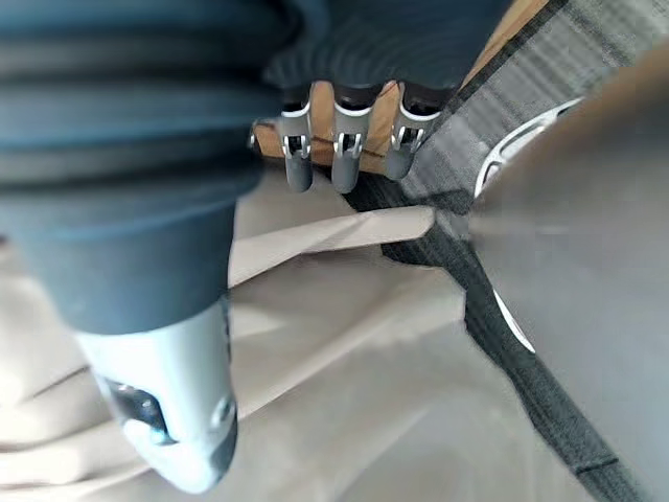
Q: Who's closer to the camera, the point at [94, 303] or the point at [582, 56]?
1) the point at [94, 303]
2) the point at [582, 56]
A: 1)
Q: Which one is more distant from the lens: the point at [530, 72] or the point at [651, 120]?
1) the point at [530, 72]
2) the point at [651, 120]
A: 1)
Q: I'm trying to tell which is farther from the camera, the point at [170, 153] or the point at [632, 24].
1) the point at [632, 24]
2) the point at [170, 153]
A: 1)
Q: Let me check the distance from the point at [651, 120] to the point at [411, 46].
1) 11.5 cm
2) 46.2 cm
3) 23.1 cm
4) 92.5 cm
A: 1)
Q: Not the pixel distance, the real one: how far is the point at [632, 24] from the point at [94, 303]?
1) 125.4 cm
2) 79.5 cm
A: 2)
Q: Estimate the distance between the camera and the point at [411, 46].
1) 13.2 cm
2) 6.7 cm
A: 2)
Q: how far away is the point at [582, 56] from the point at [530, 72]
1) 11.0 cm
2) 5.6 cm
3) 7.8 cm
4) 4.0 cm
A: 3)
